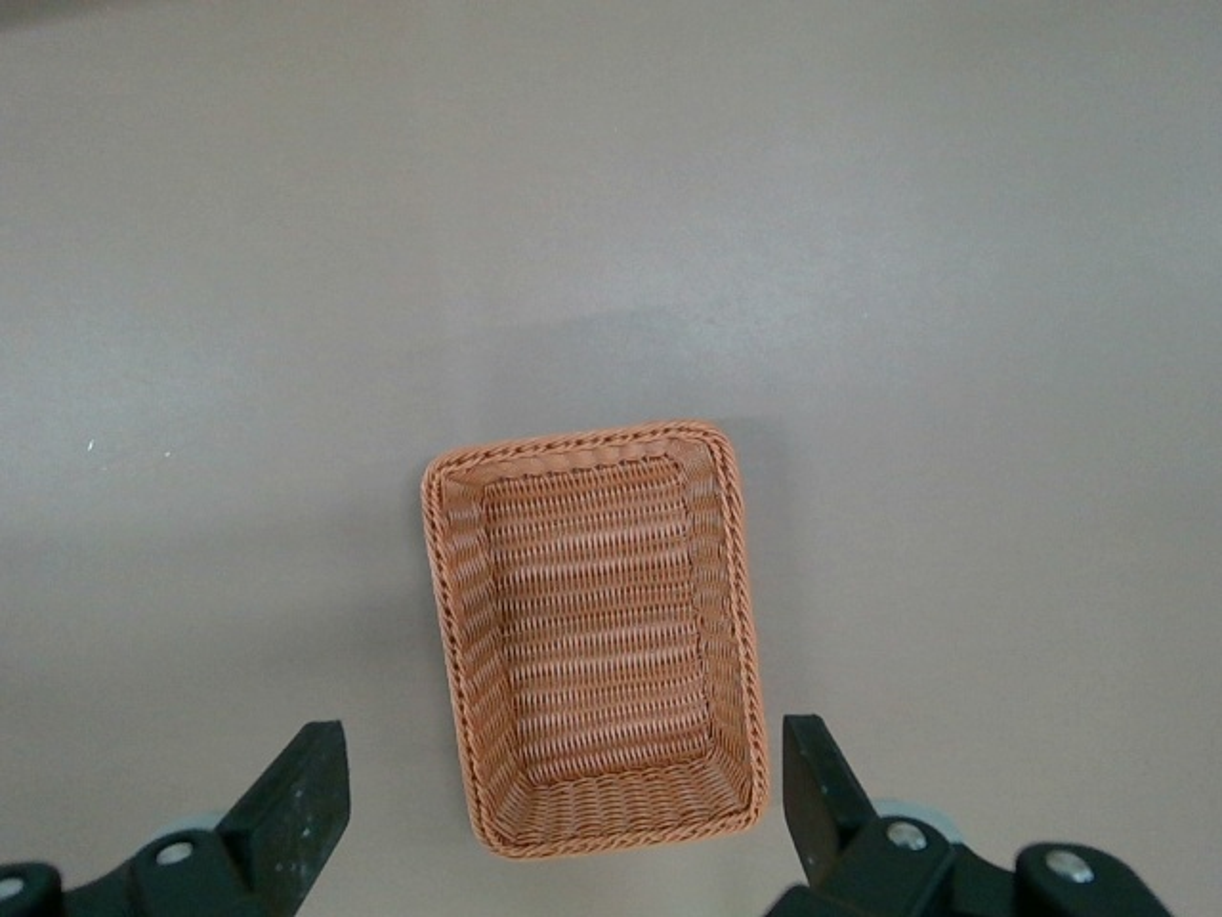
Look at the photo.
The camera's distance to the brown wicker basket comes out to 0.624 m.
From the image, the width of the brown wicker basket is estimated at 0.236 m.
